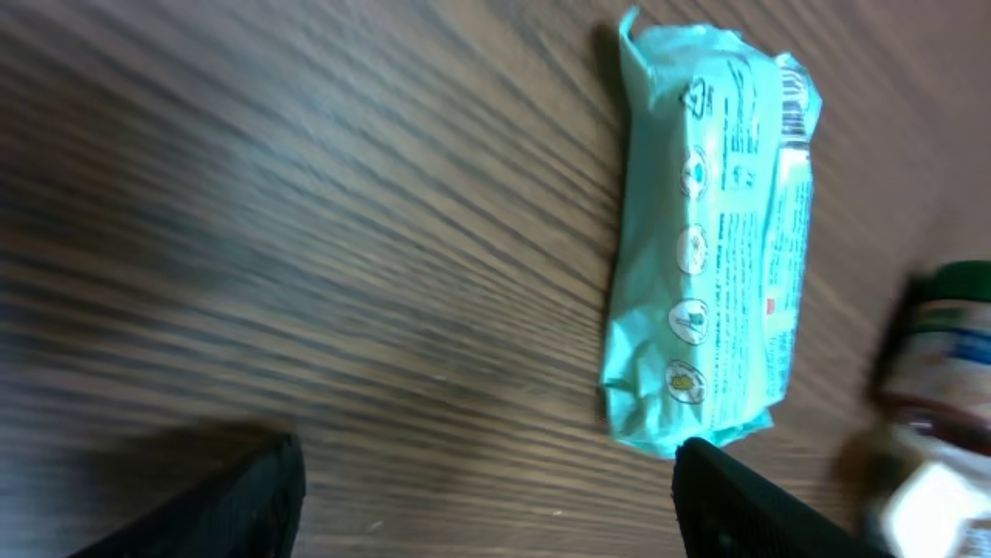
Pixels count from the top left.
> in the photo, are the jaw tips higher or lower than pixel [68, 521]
higher
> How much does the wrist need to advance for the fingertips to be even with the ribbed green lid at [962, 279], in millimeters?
173 mm
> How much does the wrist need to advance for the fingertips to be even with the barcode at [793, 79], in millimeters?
80 mm
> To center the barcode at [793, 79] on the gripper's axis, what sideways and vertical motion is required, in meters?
right: 0.085 m; up: 0.063 m
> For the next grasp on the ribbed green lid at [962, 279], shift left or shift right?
right
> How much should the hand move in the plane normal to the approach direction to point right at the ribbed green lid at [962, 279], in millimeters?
right: 252 mm; down: 41 mm
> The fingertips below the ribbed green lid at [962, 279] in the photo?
yes
